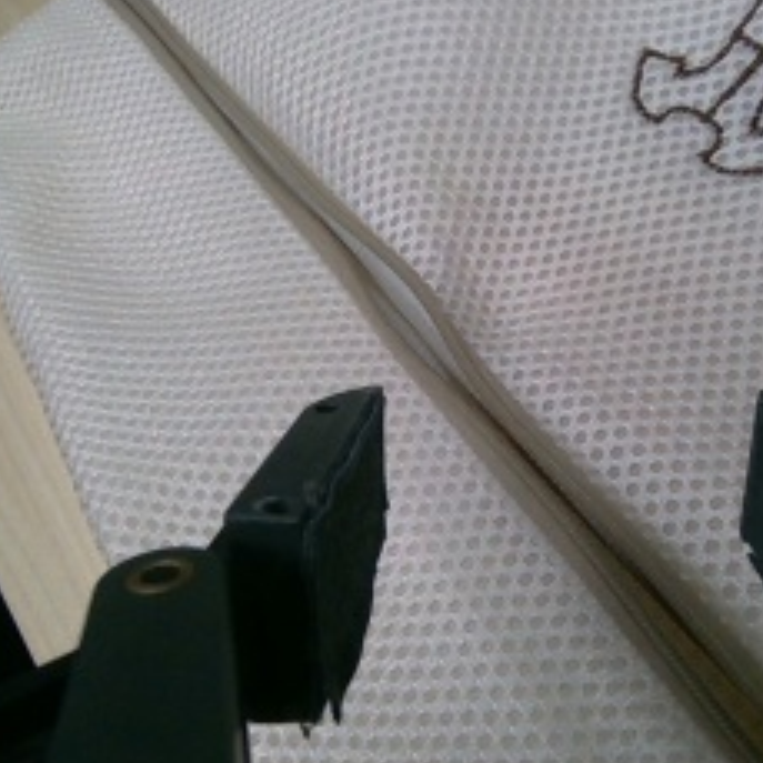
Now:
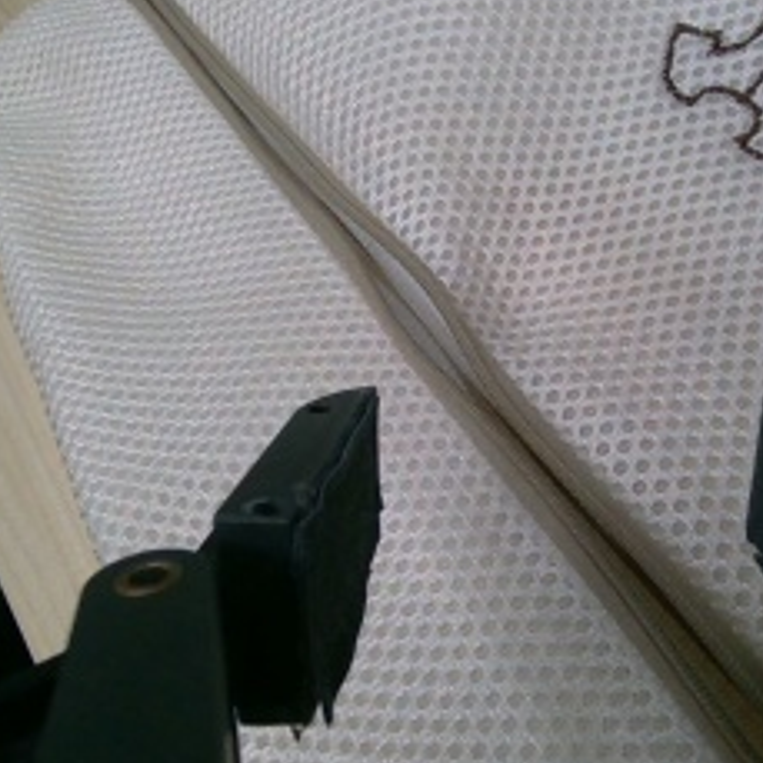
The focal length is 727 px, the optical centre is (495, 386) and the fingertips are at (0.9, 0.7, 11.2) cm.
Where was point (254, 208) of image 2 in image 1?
[247, 216]
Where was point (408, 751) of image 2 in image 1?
[415, 744]
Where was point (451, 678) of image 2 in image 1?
[456, 673]
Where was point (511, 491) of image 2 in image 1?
[507, 492]
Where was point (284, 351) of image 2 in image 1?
[278, 351]
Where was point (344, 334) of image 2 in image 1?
[336, 335]
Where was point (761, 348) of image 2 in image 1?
[724, 345]
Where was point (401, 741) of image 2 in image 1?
[408, 735]
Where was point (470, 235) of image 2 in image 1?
[454, 241]
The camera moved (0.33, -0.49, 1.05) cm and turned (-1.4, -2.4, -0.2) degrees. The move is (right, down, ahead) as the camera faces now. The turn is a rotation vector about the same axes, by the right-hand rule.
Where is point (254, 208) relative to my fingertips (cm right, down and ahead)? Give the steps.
Same point in image 1: (247, 216)
Lens distortion: small
Without the rotation = (247, 216) rotated by (1.4, 2.4, 0.2) degrees = (280, 199)
Parallax in x = 280 - 254 = 26 px
Pixels from centre = 280 - 495 = -215 px
Depth = (focal length * move right - pixels from centre * move ahead) / parallax = (727 * 0.33 - (-215) * 1.05) / 26 = (239.91 - (-225.75)) / 26 = 465.66 / 26 = 17.9 cm
Right of the camera = (x - centre x) * depth / focal length = (254 - 495) * 17.9 / 727 = -5.9 cm
Down from the camera = (y - centre y) * depth / focal length = (208 - 386) * 17.9 / 727 = -4.4 cm
From the fingertips = (right, down, depth) - fingertips = (-5.9, -4.4, 17.9) - (0.9, 0.7, 11.2) = (-6.8, -5.1, 6.7) cm
Between the fingers? no
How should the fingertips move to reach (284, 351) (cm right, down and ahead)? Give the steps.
Same point in image 1: (278, 351)
Lens distortion: small
Without the rotation = (278, 351) rotated by (1.4, 2.4, 0.2) degrees = (311, 333)
Parallax in x = 311 - 284 = 27 px
Pixels from centre = 311 - 495 = -184 px
Depth = (focal length * move right - pixels from centre * move ahead) / parallax = (727 * 0.33 - (-184) * 1.05) / 27 = (239.91 - (-193.2)) / 27 = 433.11 / 27 = 16.0 cm
Right of the camera = (x - centre x) * depth / focal length = (284 - 495) * 16.0 / 727 = -4.6 cm
Down from the camera = (y - centre y) * depth / focal length = (351 - 386) * 16.0 / 727 = -0.8 cm
From the fingertips = (right, down, depth) - fingertips = (-4.6, -0.8, 16.0) - (0.9, 0.7, 11.2) = (-5.5, -1.5, 4.8) cm
Between the fingers? no
